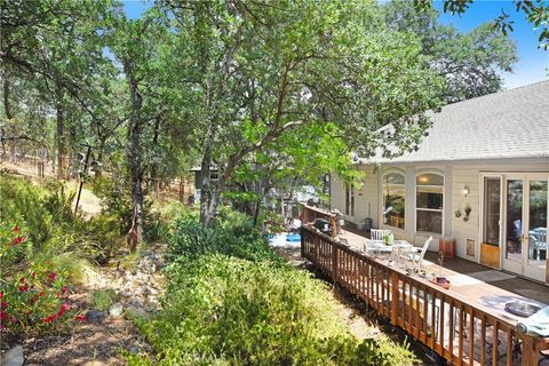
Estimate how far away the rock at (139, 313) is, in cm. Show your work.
Edge pixels: (126, 312), (148, 313)
True span: about 29.1 cm
Apparent span = sqrt((148 - 126)^2 + (313 - 312)^2) = 22 px
Focal length: about 350 px
Depth = focal length * true span / apparent span = 350 * 29.1 / 22 = 463.0 cm
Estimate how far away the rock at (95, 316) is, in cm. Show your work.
Edge pixels: (85, 315), (105, 315)
True span: about 25.7 cm
Apparent span = 105 - 85 = 20 px
Depth = focal length * true span / apparent span = 350 * 25.7 / 20 = 449.8 cm
